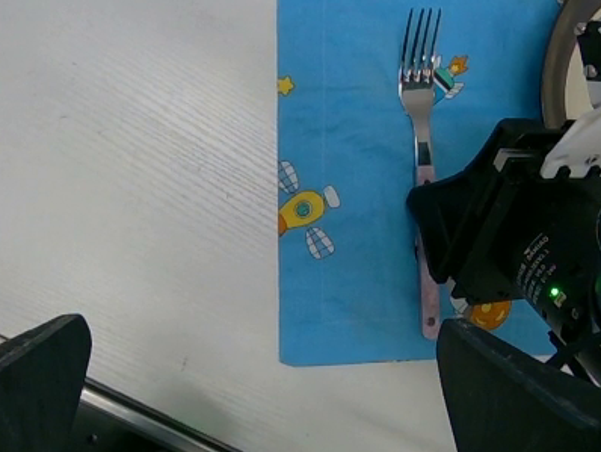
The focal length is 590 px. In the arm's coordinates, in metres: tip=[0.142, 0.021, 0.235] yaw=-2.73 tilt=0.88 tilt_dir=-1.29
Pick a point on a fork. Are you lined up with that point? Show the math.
Fork: pixel (420, 115)
Where the gripper would land, going straight down: (219, 281)
Gap right in the picture ≈ 0.132 m
Gap up in the picture ≈ 0.109 m
Picture right, in the arm's axes = (cos(yaw), sin(yaw)) = (cos(-2.73), sin(-2.73)) = (-0.916, -0.400)
Picture up, in the arm's axes = (-sin(yaw), cos(yaw)) = (0.400, -0.916)
Move = gap right × picture right + gap up × picture up = 0.132 × (-0.916, -0.400) + 0.109 × (0.400, -0.916) = (-0.077, -0.153) m
Target = tip + move = (0.142, 0.021) + (-0.077, -0.153) = (0.065, -0.132) m
Length of the move = √((-0.077)² + (-0.153)²) = 0.171 m
Lined up (within 0.02 m)? 0.171 ≥ 0.02, so no
